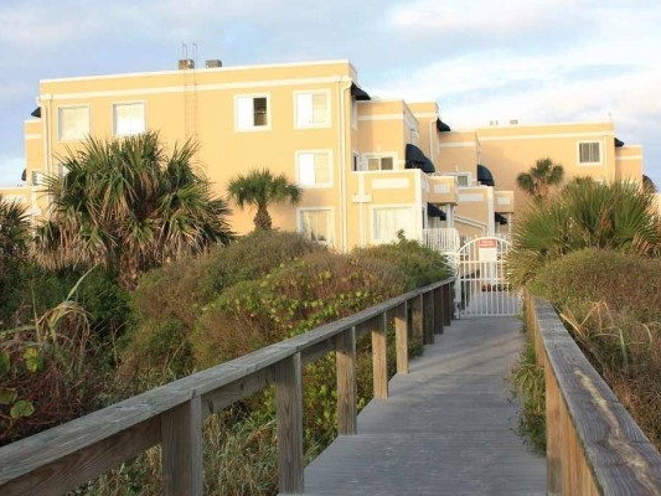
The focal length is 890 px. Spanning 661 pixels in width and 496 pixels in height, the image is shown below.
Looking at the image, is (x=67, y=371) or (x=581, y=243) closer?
(x=67, y=371)

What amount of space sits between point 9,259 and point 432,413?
11693 mm

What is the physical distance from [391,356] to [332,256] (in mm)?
2414

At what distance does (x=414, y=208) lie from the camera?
3348 cm

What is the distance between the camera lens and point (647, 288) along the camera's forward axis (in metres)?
9.54

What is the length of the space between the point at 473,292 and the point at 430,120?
2373 centimetres

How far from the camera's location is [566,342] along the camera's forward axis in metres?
5.30

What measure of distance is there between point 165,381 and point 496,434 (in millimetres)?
5251

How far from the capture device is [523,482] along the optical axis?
608 cm

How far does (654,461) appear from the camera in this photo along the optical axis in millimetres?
2401

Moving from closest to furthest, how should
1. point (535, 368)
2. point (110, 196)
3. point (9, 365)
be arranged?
point (9, 365), point (535, 368), point (110, 196)

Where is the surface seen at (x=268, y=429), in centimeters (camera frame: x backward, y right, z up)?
(-924, -65, -190)

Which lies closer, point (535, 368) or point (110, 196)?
point (535, 368)

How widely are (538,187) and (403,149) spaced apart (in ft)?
65.3

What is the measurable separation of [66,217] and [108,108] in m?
19.7

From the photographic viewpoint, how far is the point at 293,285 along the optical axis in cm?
1231

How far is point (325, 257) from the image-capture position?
13.6m

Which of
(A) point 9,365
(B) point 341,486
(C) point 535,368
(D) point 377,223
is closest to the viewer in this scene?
(A) point 9,365

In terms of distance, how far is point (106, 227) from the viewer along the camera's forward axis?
17769mm

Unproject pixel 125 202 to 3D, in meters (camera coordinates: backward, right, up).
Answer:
(-17.63, -4.09, 0.90)

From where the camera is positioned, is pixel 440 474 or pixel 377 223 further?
pixel 377 223

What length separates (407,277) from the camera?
13947mm

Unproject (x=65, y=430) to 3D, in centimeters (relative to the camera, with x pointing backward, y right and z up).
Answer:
(-286, -86, -59)
